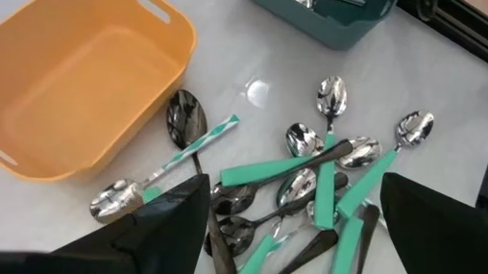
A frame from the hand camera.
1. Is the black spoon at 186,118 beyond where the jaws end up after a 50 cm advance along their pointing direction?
no
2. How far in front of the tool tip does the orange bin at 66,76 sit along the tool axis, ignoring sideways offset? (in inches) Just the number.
9.8
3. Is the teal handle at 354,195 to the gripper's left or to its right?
right
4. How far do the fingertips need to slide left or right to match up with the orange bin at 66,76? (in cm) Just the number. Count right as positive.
-23.1
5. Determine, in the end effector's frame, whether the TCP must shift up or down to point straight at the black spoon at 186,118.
down
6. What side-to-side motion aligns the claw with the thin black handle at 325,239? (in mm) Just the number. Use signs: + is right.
56
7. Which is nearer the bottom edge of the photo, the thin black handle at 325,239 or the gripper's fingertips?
the thin black handle at 325,239
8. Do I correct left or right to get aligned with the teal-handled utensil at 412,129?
right
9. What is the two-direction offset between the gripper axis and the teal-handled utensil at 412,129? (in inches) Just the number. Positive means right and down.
7.1, 2.9
